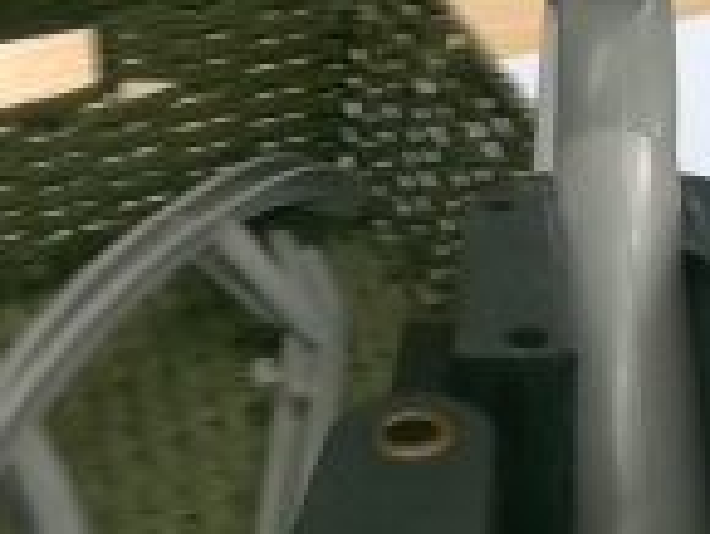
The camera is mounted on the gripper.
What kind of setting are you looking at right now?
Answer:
Inside a green woven basket
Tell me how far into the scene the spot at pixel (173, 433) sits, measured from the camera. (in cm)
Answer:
34.2 centimetres
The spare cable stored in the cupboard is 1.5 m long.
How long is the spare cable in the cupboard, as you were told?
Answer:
The spare cable is 1.5 m long.
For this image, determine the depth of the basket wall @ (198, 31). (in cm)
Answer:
34.4 centimetres
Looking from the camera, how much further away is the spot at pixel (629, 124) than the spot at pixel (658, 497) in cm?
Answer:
3.4 centimetres
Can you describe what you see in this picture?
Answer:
I see my grey, ribbed gripper finger and dark mounting parts in front of a dark green woven surface full of small gaps, with pale wood-coloured areas beyond it.
